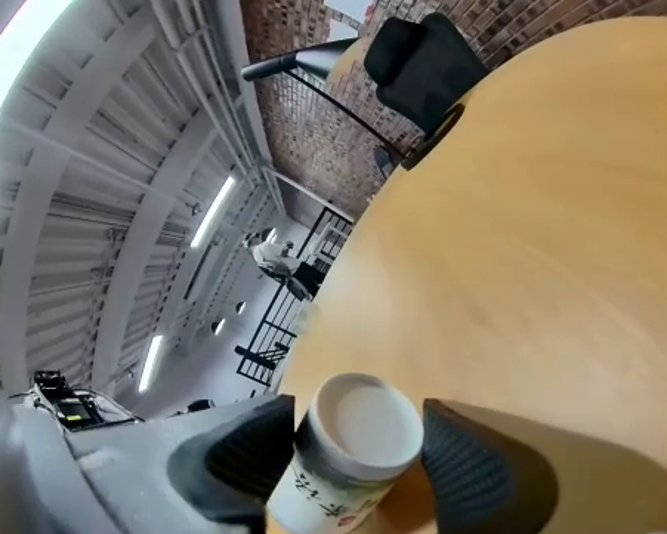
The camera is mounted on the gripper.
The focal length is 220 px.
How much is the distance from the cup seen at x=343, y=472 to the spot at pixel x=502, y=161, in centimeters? 28.2 centimeters
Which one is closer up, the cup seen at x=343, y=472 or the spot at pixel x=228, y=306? The cup seen at x=343, y=472
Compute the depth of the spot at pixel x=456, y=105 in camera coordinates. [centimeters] 43.5 centimeters
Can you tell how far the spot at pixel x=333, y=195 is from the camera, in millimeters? 4402 millimeters
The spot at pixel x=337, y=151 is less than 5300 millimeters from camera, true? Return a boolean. True
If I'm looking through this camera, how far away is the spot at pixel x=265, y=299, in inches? 191.8 inches
